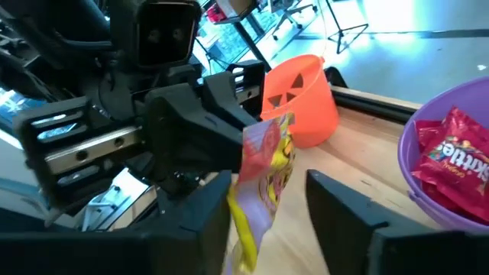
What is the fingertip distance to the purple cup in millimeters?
roughly 228 mm
